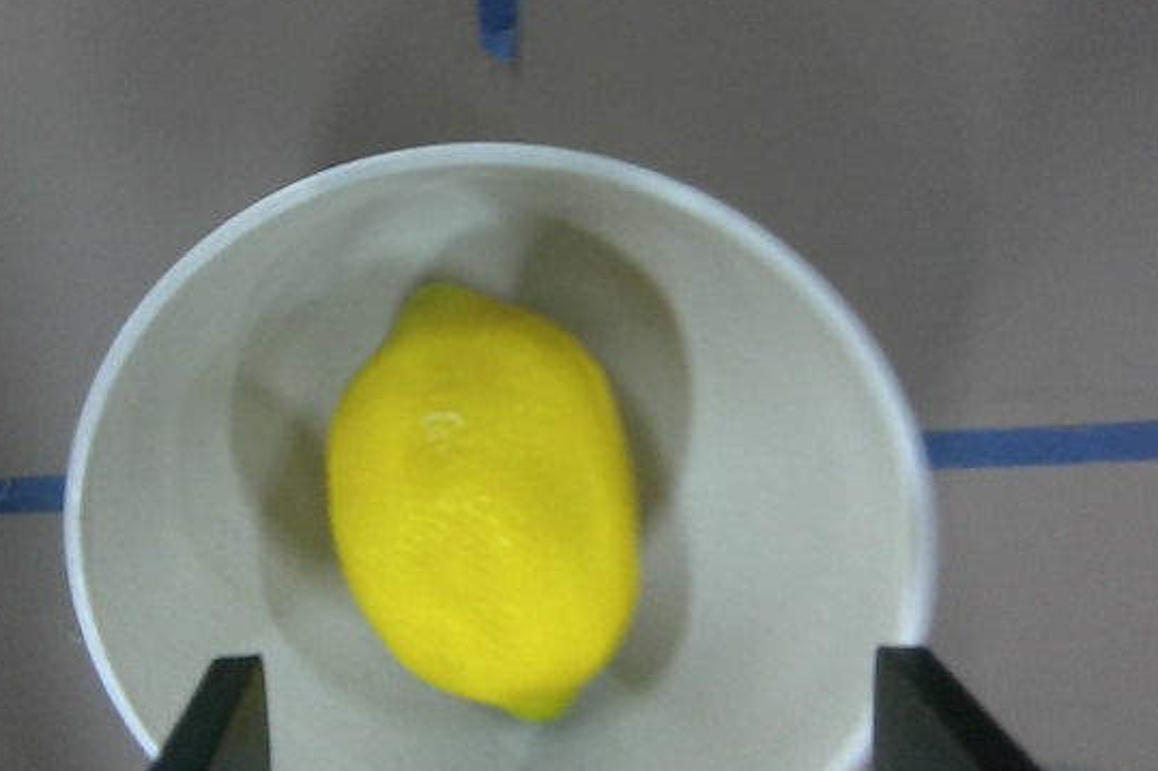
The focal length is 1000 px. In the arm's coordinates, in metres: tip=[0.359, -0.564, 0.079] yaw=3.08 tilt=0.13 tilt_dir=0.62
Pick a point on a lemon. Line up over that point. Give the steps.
Lemon: at (486, 495)
Going straight down, the gripper lands at: (567, 597)
Gap right in the picture: about -0.015 m
Gap up in the picture: about 0.020 m
Picture right, in the arm's axes = (cos(yaw), sin(yaw)) = (cos(3.08), sin(3.08)) = (-0.998, 0.062)
Picture up, in the arm's axes = (-sin(yaw), cos(yaw)) = (-0.062, -0.998)
Move = gap right * picture right + gap up * picture up = -0.015 * (-0.998, 0.062) + 0.020 * (-0.062, -0.998) = (0.014, -0.021) m
Goal = tip + move = (0.359, -0.564) + (0.014, -0.021) = (0.373, -0.585) m
Distance to move = sqrt(0.014^2 + (-0.021)^2) = 0.025 m
Lined up to begin with (within 0.02 m)? 0.025 >= 0.02, so no
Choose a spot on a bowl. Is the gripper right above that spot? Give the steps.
Bowl: at (776, 445)
Going straight down, the gripper lands at: (567, 597)
Gap right in the picture: about 0.043 m
Gap up in the picture: about 0.019 m
Picture right, in the arm's axes = (cos(yaw), sin(yaw)) = (cos(3.08), sin(3.08)) = (-0.998, 0.062)
Picture up, in the arm's axes = (-sin(yaw), cos(yaw)) = (-0.062, -0.998)
Move = gap right * picture right + gap up * picture up = 0.043 * (-0.998, 0.062) + 0.019 * (-0.062, -0.998) = (-0.044, -0.016) m
Goal = tip + move = (0.359, -0.564) + (-0.044, -0.016) = (0.315, -0.580) m
Distance to move = sqrt((-0.044)^2 + (-0.016)^2) = 0.047 m
Lined up (within 0.02 m)? 0.047 >= 0.02, so no
